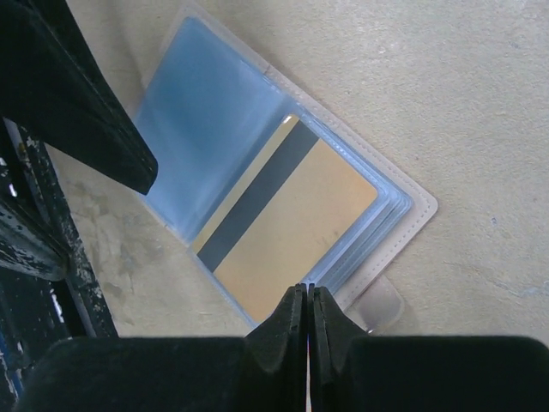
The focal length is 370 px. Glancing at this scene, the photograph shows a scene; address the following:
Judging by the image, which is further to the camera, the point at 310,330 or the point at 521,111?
the point at 521,111

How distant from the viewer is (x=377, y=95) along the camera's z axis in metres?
0.16

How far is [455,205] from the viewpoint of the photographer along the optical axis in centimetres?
15.5

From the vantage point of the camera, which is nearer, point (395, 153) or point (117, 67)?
point (395, 153)

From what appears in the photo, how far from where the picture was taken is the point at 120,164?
0.15m

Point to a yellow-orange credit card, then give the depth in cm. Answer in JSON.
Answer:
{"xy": [286, 223], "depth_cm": 16.9}

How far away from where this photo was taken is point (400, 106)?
0.527 ft

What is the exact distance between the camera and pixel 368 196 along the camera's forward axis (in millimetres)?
151

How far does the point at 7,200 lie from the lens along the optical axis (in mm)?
114

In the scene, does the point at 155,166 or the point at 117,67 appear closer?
the point at 155,166

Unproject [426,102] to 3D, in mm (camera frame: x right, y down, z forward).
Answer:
(66, -45, 156)

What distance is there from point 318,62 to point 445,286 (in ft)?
0.39

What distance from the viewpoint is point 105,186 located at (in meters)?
0.23

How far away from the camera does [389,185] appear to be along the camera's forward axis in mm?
150

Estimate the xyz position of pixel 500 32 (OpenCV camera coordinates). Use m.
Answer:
(0.092, -0.071, 0.142)

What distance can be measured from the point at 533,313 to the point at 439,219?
0.06 meters

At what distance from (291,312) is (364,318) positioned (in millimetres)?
84

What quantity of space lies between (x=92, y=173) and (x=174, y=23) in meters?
0.10
